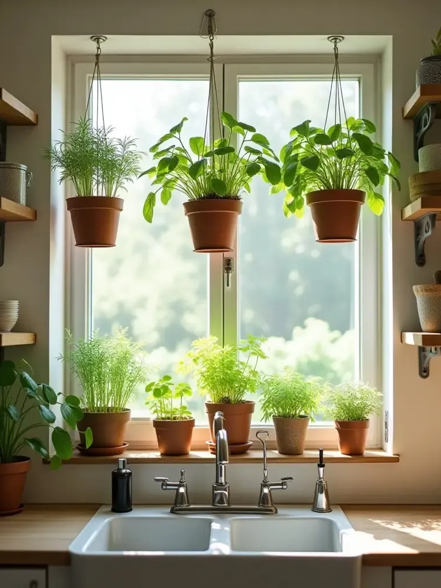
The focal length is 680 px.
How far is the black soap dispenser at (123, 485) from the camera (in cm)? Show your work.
Endpoints: (122, 457), (121, 513)
Physical size ≈ 18.1 cm
Apparent size = sqrt((122 - 121)^2 + (513 - 457)^2) = 56 px
Depth = focal length * physical size / apparent size = 680 * 18.1 / 56 = 219.8 cm
